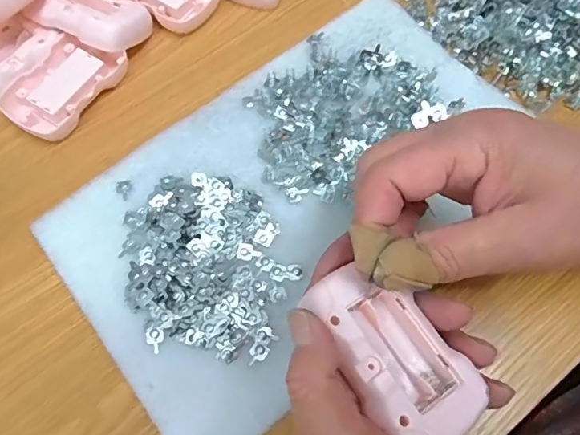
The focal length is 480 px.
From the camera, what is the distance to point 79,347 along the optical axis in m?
0.275

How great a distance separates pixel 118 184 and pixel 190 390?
0.454ft

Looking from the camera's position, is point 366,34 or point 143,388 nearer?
point 143,388

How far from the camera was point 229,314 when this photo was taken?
0.876ft

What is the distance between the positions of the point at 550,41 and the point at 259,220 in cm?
25.2

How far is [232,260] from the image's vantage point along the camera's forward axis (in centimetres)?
28.3

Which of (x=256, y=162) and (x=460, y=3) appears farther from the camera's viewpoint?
(x=460, y=3)

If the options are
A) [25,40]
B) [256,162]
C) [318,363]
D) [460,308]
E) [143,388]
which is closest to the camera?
[318,363]

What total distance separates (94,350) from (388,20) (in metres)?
0.310

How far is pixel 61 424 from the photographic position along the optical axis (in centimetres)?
25.5

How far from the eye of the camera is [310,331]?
19.3 centimetres

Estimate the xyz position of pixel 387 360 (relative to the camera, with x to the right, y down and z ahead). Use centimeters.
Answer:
(4.4, 6.5, 21.5)

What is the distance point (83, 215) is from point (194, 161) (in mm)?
78

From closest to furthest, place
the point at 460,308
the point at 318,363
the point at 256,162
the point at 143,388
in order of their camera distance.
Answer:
the point at 318,363 → the point at 460,308 → the point at 143,388 → the point at 256,162

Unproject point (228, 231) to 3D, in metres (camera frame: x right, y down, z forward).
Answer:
(-0.038, 0.009, 0.289)

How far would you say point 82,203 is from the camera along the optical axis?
0.300 metres

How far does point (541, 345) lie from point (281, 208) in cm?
17.0

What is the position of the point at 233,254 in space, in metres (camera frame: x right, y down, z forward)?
(-0.034, 0.022, 0.285)

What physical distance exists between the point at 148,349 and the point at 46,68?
219 mm

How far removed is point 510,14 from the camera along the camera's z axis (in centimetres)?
35.7

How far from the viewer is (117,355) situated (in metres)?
0.261

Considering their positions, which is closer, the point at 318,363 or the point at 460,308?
the point at 318,363

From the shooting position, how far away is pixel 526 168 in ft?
0.617
